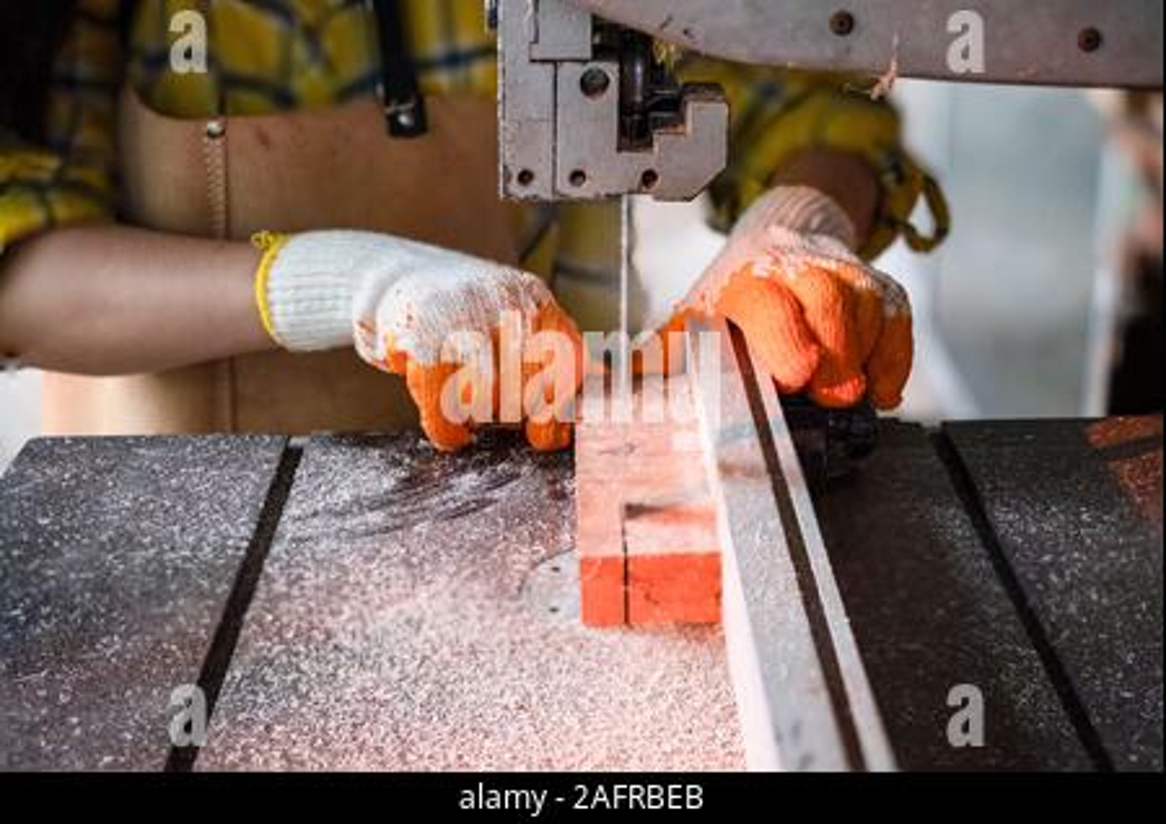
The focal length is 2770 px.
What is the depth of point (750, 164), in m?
1.797
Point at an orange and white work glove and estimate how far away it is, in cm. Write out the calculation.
Location: (431, 327)
Edges: (257, 244), (576, 392)
Span in the image = √((576 − 257)² + (392 − 244)²) = 352 px
Actual span ≈ 19.2 cm
Depth = focal length × actual span ÷ span in the image = 2770 × 19.2 ÷ 352 = 151.1 cm
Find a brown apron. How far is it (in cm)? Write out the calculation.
Location: (288, 200)
Edges: (50, 434), (491, 102)
Span in the image = √((491 − 50)² + (434 − 102)²) = 552 px
Actual span ≈ 34.4 cm
Depth = focal length × actual span ÷ span in the image = 2770 × 34.4 ÷ 552 = 172.6 cm
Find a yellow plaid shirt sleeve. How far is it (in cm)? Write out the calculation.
Location: (817, 125)
Edges: (682, 73), (947, 208)
Span in the image = √((947 − 682)² + (208 − 73)²) = 297 px
Actual span ≈ 19.2 cm
Depth = focal length × actual span ÷ span in the image = 2770 × 19.2 ÷ 297 = 179.1 cm
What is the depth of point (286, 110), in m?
1.706
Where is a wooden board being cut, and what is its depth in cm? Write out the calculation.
Location: (646, 514)
Edges: (641, 382), (651, 623)
Span in the image = √((651 − 641)² + (623 − 382)²) = 241 px
Actual span ≈ 12.2 cm
Depth = focal length × actual span ÷ span in the image = 2770 × 12.2 ÷ 241 = 140.2 cm
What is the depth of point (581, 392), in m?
1.535
